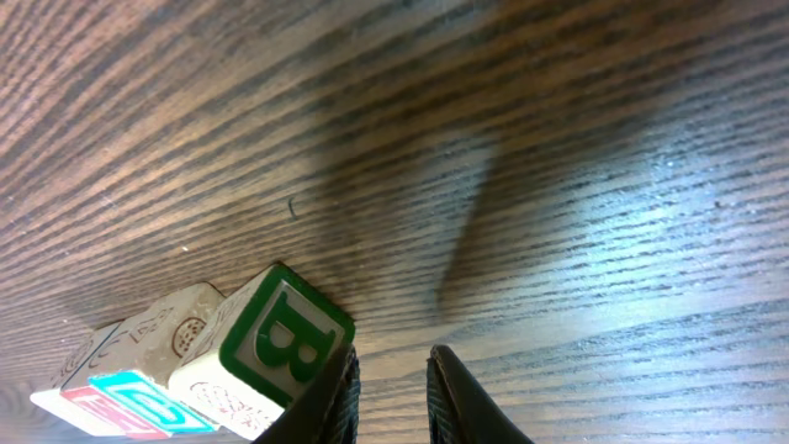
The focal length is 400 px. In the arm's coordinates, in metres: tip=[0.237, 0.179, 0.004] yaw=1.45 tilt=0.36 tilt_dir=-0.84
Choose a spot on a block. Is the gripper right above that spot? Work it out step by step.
Block: pixel (277, 328)
Where the gripper would land: (403, 319)
Error right in the image ≈ -0.029 m
Error up in the image ≈ 0.005 m (measured in the arm's xy plane; from this camera angle, the point appears below the landing spot)
Image right, in the arm's axes = (cos(yaw), sin(yaw)) = (cos(1.45), sin(1.45)) = (0.121, 0.993)
Image up, in the arm's axes = (-sin(yaw), cos(yaw)) = (-0.993, 0.121)
Move = error right · image right + error up · image up = -0.029 · (0.121, 0.993) + 0.005 · (-0.993, 0.121) = (-0.008, -0.028) m
New position = tip + move = (0.237, 0.179) + (-0.008, -0.028) = (0.229, 0.151) m
Distance to move = √((-0.008)² + (-0.028)²) = 0.029 m
Lined up (within 0.02 m)? 0.029 ≥ 0.02, so no
